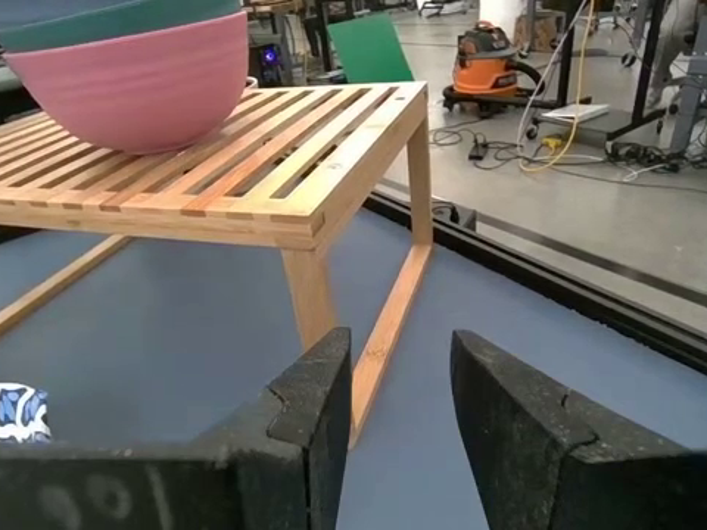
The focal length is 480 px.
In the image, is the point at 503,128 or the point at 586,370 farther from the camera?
the point at 503,128

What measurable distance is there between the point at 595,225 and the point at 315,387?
2.124 meters

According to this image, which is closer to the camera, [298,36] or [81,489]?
[81,489]

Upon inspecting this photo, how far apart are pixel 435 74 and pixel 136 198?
3.682m

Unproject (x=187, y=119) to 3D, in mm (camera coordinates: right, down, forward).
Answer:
(-105, -92, 300)

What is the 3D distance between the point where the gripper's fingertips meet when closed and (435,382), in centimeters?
25.4

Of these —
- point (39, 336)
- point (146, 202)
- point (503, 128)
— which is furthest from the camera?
point (503, 128)

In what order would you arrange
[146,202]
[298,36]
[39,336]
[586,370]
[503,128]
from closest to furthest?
[146,202]
[586,370]
[39,336]
[503,128]
[298,36]

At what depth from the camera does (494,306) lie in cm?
41.5

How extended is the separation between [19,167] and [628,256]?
1.878 m

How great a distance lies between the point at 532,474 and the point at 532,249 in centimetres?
189.2

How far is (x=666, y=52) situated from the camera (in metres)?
2.642

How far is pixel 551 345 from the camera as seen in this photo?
367mm

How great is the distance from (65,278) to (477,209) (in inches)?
74.32

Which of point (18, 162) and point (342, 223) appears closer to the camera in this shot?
point (342, 223)

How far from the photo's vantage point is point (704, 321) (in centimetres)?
141.0

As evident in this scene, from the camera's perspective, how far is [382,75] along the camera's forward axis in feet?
10.968

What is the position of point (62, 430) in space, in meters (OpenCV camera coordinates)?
(-0.213, 0.121, 0.346)

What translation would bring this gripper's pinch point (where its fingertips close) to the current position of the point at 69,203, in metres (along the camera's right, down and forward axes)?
(-0.169, -0.053, 0.155)

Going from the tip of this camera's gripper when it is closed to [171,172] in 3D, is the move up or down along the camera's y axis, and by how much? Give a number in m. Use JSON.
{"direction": "up", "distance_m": 0.074}

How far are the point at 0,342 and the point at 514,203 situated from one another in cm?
206.3

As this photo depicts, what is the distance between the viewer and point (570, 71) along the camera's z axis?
112.85 inches

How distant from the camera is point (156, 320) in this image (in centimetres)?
45.3

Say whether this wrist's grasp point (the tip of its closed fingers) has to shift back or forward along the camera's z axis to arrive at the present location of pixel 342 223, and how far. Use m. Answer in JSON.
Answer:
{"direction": "forward", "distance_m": 0.144}

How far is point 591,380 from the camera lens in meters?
0.333

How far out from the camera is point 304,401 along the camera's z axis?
7.0 cm

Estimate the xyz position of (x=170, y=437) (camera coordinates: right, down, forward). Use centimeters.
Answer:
(-12.7, 12.0, 32.9)
